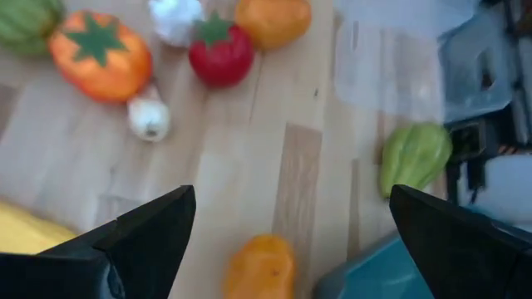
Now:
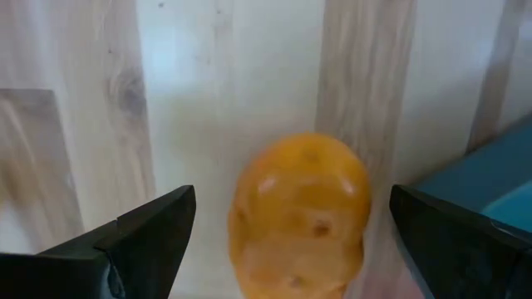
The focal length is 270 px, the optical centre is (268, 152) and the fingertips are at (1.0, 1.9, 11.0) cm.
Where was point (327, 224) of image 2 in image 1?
[278, 270]
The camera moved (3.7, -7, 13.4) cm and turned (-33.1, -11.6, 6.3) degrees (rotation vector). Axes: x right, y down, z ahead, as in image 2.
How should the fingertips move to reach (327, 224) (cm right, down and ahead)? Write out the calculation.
In image 1: (278, 270)
Lens distortion: small
With the camera's turn undone = (278, 270) rotated by (33.1, 11.6, -6.3) degrees = (337, 103)
Shift in y = 103 - 224 = -121 px
Pixels from centre = 103 - 152 = -49 px
Depth = (focal length * move down - pixels from centre * move ahead) / shift = (270 * (-7) - (-49) * 13.4) / (-121) = (-1890 - (-656.6)) / (-121) = -1233.4 / (-121) = 10.2 cm
Right of the camera = (x - centre x) * depth / focal length = (327 - 268) * 10.2 / 270 = 2.2 cm
Down from the camera = (y - centre y) * depth / focal length = (224 - 152) * 10.2 / 270 = 2.7 cm
From the fingertips = (right, down, depth) - fingertips = (2.2, 2.7, 10.2) - (1.0, 1.9, 11.0) = (1.2, 0.8, -0.8) cm
Is that point where the fingertips would close? yes
